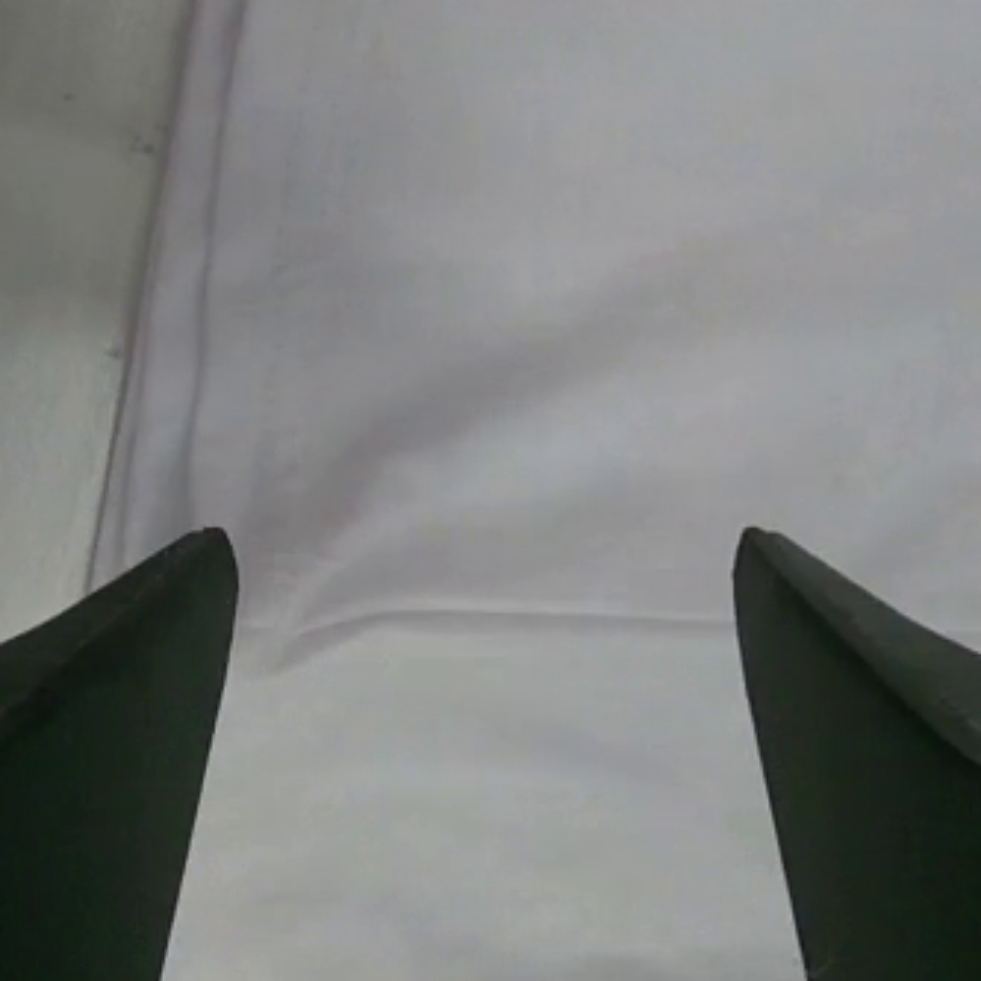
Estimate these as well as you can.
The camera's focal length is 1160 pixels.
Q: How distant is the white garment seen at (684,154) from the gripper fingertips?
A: 9.2 cm.
